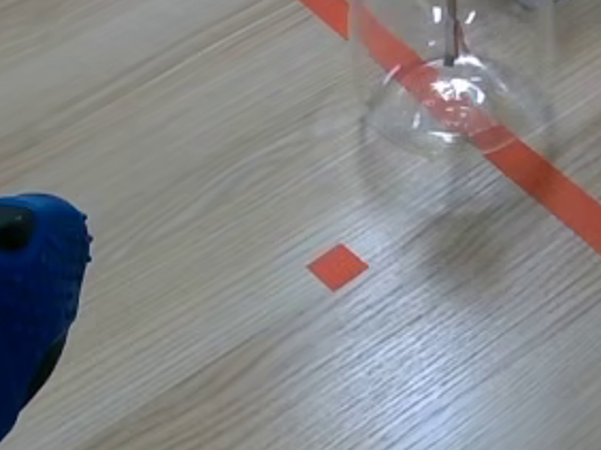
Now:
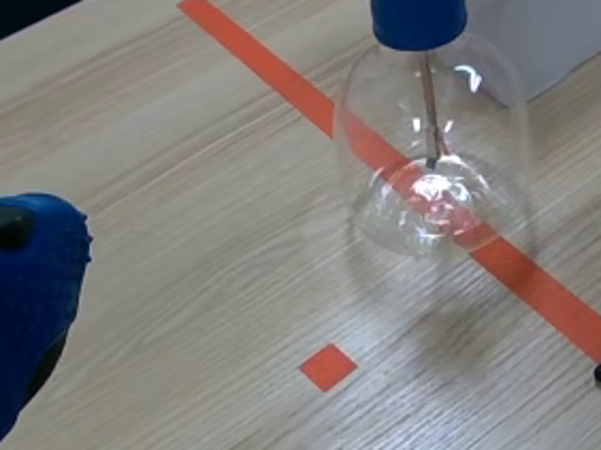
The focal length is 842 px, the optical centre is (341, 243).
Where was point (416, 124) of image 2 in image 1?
[436, 17]
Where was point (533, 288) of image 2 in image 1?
[552, 192]
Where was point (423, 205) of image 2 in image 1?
[438, 107]
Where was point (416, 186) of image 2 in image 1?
[432, 87]
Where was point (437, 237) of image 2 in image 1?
[453, 138]
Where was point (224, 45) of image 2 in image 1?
out of view
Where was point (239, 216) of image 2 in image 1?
[247, 115]
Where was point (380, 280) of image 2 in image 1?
[393, 181]
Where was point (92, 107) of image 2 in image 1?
[94, 3]
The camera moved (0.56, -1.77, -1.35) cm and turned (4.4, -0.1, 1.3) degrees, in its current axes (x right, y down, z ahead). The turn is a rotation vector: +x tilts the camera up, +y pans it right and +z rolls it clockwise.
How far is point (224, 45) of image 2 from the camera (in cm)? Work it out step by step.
Match in image 1: out of view, so can't triangulate
Depth by eye ≈ 56.8 cm
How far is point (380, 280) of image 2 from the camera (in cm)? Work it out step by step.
Match in image 1: (393, 181)
Lens distortion: small
Without the rotation = (393, 181) rotated by (-4.4, 0.1, -1.3) degrees = (394, 245)
Shift in y = 245 - 280 = -35 px
Pixels from centre = 245 - 243 = 2 px
Depth = (focal length · move down - pixels from centre · move ahead) / shift = (842 · (-1.77) - 2 · (-1.35)) / (-35) = (-1490.34 - (-2.7)) / (-35) = -1487.64 / (-35) = 42.5 cm
